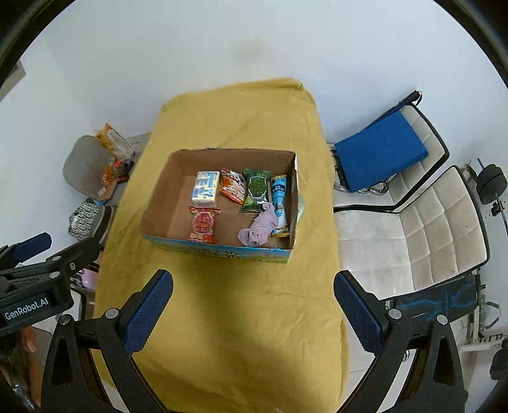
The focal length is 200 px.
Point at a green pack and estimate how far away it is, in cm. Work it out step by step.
Location: (258, 179)
Edge pixels: (254, 211), (257, 170)
Size in the image = √((257 - 254)² + (211 - 170)²) = 41 px
Physical size ≈ 10.7 cm
Depth = focal length · physical size / size in the image = 200 · 10.7 / 41 = 52.2 cm
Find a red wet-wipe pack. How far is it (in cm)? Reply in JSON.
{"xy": [203, 221], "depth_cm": 47.0}
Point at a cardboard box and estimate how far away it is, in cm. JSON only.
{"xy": [166, 222], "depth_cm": 48.9}
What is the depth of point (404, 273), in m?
0.64
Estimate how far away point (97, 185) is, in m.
0.95
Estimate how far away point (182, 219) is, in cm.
50.4
